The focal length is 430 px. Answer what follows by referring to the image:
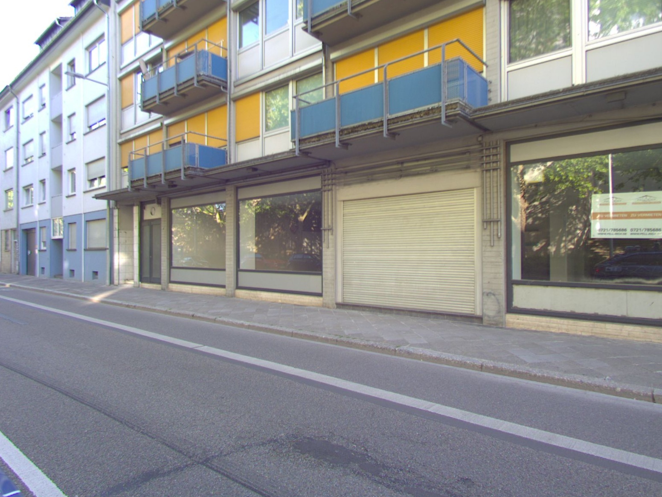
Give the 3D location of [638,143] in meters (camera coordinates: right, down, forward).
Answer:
(4.75, -1.58, 6.75)

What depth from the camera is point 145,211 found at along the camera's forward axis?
55.0ft

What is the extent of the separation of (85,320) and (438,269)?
8113 millimetres

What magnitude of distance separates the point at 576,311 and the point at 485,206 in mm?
2308

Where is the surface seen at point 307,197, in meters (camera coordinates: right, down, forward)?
(-0.70, -1.44, 12.35)

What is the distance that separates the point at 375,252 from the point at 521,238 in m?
3.04

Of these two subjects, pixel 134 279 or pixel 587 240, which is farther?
pixel 134 279

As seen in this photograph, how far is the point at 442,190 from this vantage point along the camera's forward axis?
878cm

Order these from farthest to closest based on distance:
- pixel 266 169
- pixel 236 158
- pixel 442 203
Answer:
pixel 236 158, pixel 266 169, pixel 442 203

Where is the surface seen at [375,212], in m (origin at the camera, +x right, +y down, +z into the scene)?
(1.01, -0.80, 9.81)

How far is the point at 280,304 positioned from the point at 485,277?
18.2 feet

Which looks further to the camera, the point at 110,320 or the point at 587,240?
the point at 587,240

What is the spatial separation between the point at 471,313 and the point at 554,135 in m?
3.43

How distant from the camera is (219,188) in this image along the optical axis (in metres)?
13.5

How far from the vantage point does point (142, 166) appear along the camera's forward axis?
13.9 metres

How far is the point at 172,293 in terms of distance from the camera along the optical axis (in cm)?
1505

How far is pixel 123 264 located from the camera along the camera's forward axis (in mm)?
18287

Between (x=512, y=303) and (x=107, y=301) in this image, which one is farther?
(x=107, y=301)

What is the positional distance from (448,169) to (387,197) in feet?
4.93

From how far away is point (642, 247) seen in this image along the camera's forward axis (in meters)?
18.1

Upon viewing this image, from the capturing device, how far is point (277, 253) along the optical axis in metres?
19.9

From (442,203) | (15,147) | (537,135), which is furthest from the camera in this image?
(15,147)

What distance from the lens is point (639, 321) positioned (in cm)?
676
